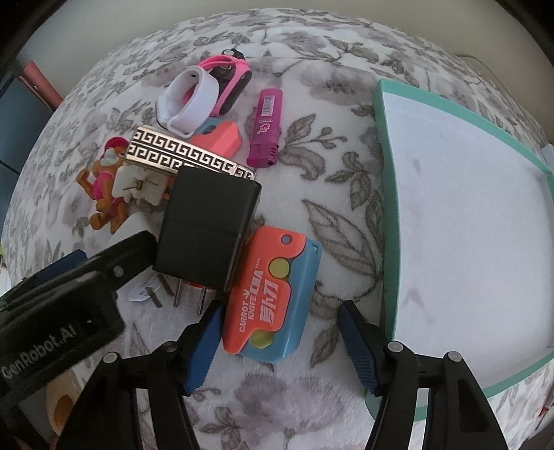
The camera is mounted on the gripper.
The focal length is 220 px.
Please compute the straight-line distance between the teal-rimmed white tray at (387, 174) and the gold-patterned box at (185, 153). I'd say 11.8 cm.
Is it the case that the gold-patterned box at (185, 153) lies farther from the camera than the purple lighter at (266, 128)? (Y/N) N
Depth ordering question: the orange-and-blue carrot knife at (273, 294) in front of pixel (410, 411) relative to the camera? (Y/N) N
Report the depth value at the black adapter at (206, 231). The black adapter at (206, 231) sits about 8.9 cm away.
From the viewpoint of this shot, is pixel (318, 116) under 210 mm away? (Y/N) Y
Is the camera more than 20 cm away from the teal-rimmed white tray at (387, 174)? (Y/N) N
